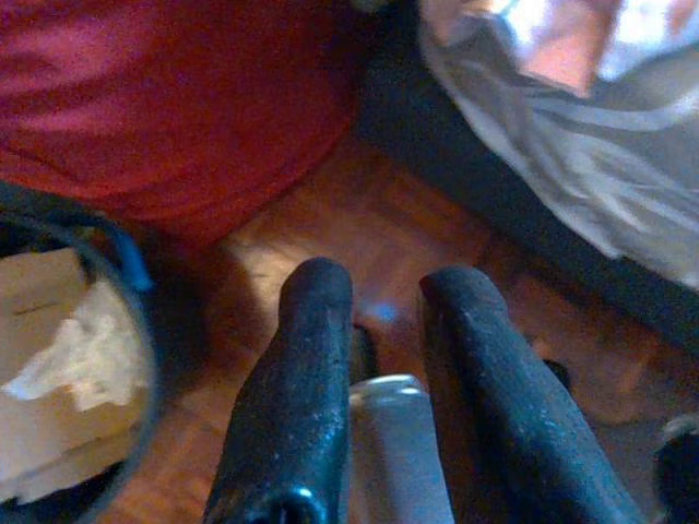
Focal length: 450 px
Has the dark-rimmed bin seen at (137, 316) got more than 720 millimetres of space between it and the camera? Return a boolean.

false

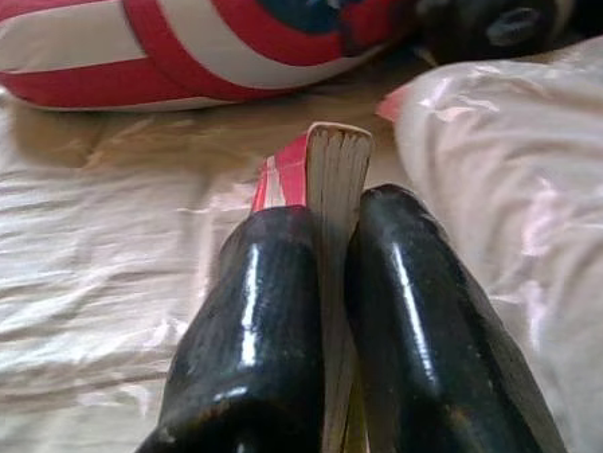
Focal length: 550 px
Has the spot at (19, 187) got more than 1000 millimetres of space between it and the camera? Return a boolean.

false

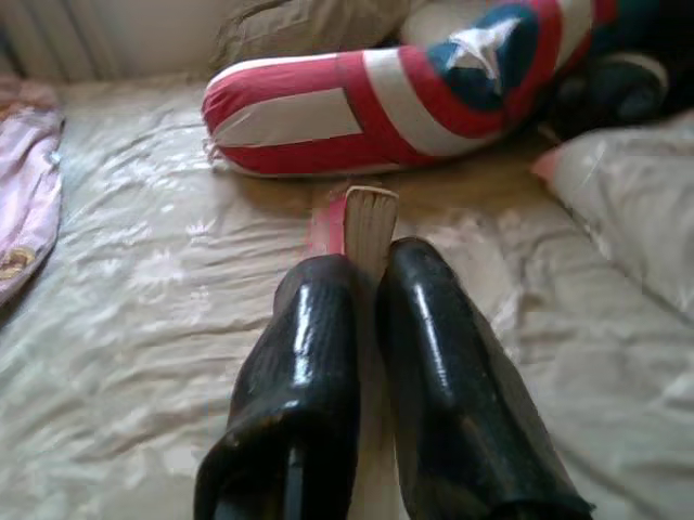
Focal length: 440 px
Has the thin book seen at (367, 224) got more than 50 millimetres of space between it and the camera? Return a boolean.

true

